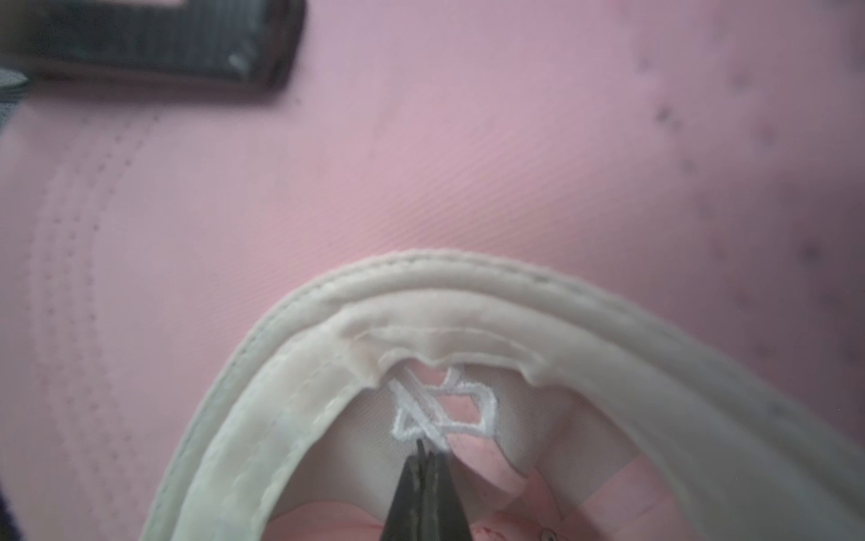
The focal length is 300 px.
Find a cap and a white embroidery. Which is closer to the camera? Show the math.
Cap: pixel (491, 156), depth ≈ 5.5 cm
White embroidery: pixel (421, 419), depth ≈ 8.5 cm
Depths: 5.5 < 8.5
Answer: cap
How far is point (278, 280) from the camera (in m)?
0.067
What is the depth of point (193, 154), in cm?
6.5
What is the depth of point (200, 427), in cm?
7.3
